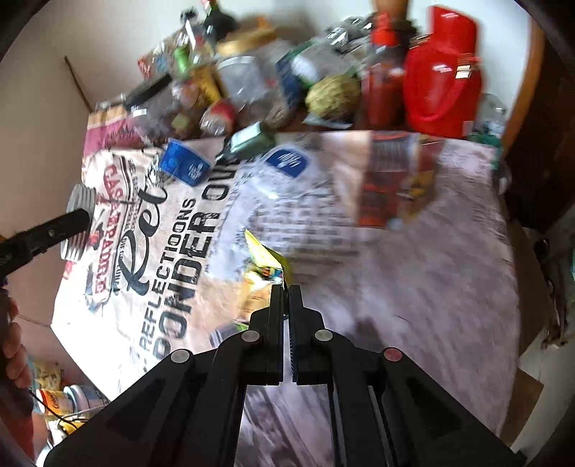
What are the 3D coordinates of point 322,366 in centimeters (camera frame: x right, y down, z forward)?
(1.5, 4.5, 6.8)

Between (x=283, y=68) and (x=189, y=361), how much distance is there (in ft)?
1.173

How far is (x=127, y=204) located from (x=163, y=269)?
0.183 metres

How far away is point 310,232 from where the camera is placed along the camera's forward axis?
219 mm

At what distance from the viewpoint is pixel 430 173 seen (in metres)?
0.217

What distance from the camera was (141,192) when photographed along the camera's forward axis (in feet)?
1.066

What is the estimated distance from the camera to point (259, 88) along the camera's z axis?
274mm

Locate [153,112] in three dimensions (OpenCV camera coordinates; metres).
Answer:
(-0.198, -0.194, 0.262)

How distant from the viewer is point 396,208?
0.208m

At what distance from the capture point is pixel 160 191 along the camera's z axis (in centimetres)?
30.8

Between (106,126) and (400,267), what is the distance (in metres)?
0.638

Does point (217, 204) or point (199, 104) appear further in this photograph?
point (199, 104)

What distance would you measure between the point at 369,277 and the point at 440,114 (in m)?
0.217

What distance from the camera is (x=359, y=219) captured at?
21.3 centimetres

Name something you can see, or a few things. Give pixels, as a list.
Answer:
- yellow-green snack wrapper (263, 266)

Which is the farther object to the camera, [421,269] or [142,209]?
[142,209]

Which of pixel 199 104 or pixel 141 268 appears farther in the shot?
pixel 199 104

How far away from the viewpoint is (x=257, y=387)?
0.161 m
